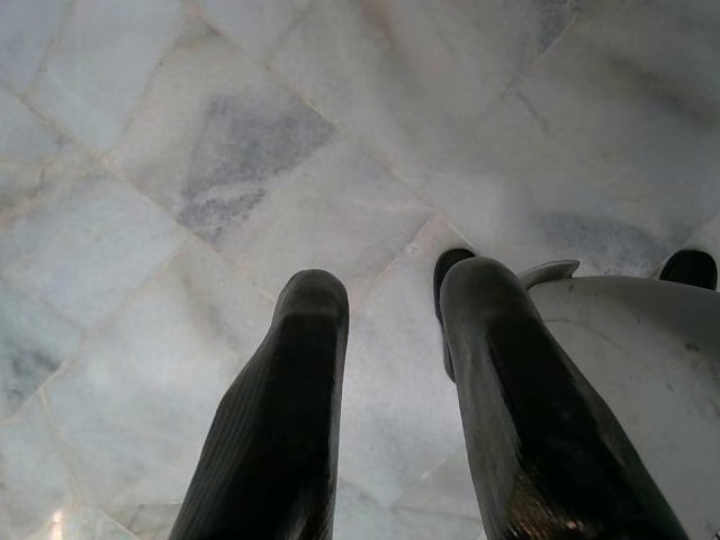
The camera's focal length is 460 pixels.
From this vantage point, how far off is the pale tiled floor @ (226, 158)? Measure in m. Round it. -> 0.65 m
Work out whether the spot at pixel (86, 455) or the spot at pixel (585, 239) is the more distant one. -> the spot at pixel (86, 455)
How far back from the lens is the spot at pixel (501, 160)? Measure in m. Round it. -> 0.63 m
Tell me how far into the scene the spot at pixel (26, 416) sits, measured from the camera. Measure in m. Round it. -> 0.73 m
